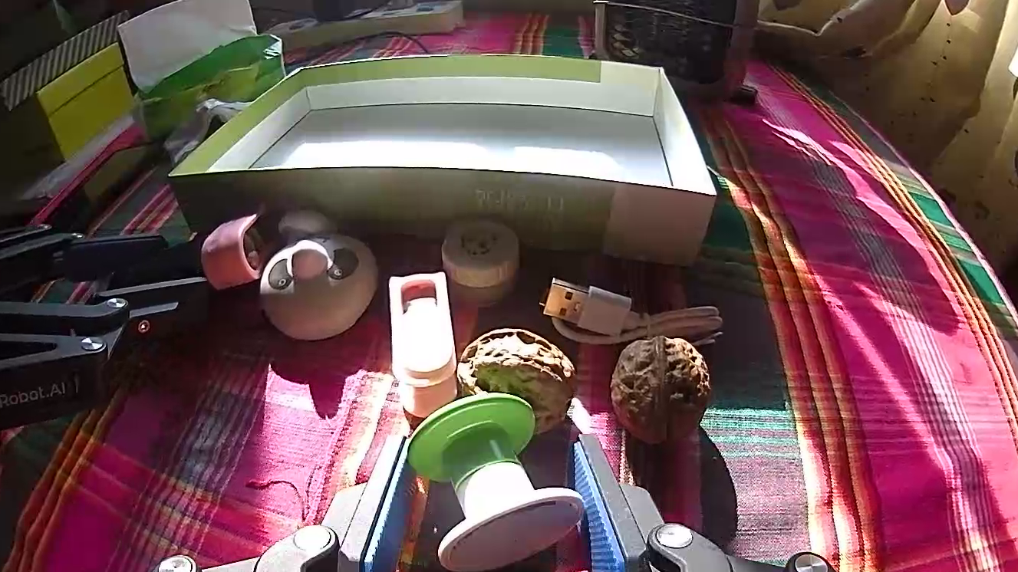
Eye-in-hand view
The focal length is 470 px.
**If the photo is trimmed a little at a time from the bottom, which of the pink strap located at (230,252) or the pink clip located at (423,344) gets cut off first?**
The pink clip

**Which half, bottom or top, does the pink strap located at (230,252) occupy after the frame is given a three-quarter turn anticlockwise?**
Top

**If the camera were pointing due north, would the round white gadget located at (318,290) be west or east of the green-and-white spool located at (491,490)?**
West

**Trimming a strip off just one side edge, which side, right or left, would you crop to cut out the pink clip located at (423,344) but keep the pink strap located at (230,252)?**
Right

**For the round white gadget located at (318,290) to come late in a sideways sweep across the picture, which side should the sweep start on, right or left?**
Right

